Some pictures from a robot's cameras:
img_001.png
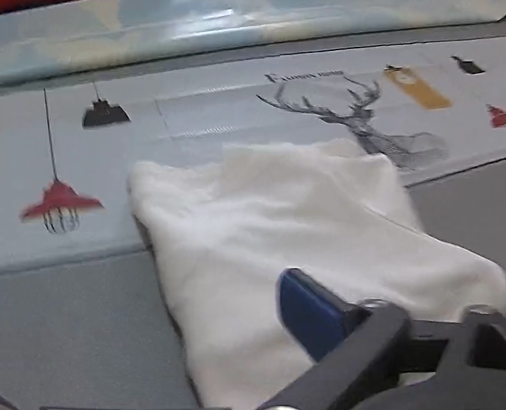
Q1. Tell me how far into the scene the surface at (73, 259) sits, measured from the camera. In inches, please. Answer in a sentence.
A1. The depth of the surface at (73, 259) is 15.8 in.

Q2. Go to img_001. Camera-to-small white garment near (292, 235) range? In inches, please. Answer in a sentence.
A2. The small white garment near (292, 235) has a depth from the camera of 15.4 in.

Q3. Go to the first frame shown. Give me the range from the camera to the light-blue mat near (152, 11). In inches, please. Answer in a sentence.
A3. From the lens, the light-blue mat near (152, 11) is about 31.6 in away.

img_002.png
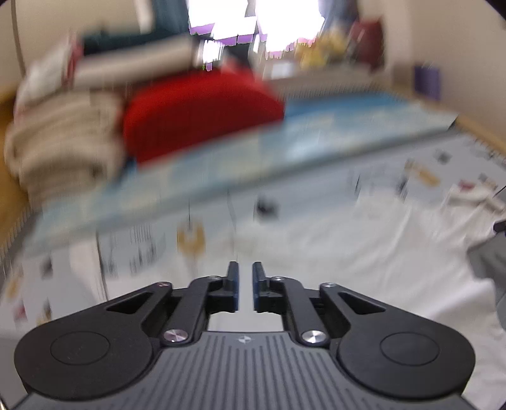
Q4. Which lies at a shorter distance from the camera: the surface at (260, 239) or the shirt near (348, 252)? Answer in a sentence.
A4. Of the surface at (260, 239) and the shirt near (348, 252), the shallower in depth is the shirt near (348, 252).

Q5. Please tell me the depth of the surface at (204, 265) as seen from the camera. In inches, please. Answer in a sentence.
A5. The depth of the surface at (204, 265) is 15.0 in.

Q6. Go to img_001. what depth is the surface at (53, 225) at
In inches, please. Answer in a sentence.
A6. Looking through the camera, the surface at (53, 225) is about 16.8 in away.

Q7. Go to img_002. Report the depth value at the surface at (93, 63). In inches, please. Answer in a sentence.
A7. From the lens, the surface at (93, 63) is about 23.9 in away.

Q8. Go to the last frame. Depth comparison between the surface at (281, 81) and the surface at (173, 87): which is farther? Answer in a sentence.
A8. Between the surface at (281, 81) and the surface at (173, 87), the one lying at greater depth is the surface at (281, 81).

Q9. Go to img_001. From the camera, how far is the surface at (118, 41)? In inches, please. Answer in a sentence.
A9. The surface at (118, 41) is at a depth of 27.7 in.

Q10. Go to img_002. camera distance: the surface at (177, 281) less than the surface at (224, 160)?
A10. Yes

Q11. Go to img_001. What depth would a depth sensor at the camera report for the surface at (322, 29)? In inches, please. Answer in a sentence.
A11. The depth of the surface at (322, 29) is 31.5 in.

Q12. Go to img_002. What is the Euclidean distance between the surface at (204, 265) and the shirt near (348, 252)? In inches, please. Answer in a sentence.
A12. The distance from the surface at (204, 265) to the shirt near (348, 252) is 9.3 in.

